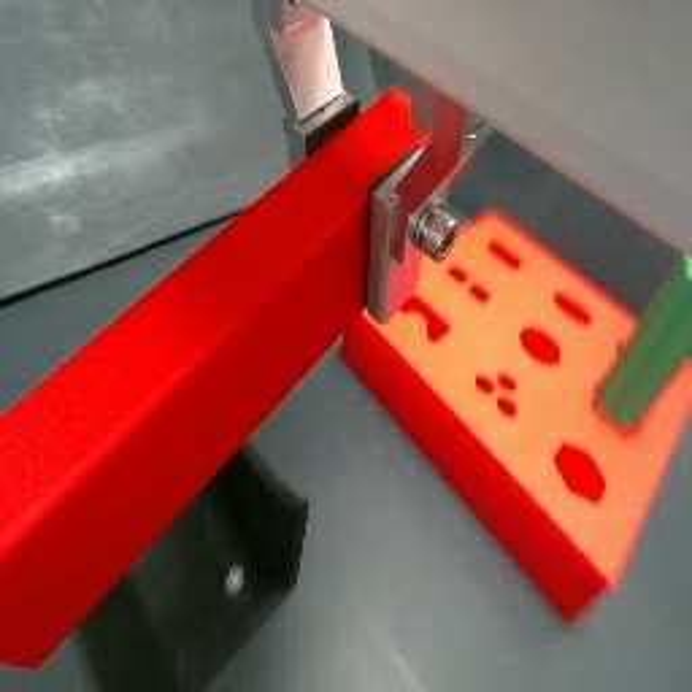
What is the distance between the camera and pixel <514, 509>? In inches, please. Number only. 11.2
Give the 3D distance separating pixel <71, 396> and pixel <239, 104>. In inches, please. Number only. 17.3
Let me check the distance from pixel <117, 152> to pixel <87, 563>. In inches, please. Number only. 14.8
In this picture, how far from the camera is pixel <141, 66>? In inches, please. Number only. 16.7
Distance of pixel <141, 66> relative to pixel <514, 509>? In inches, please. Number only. 18.0
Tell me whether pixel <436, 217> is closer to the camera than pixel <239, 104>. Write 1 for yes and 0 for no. 1
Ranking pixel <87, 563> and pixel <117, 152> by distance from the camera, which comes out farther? pixel <117, 152>
